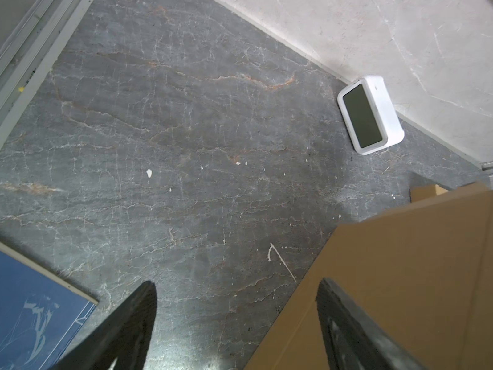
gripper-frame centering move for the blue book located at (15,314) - left by 20.5 centimeters, down by 10.6 centimeters
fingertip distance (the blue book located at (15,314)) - 23.9 centimeters
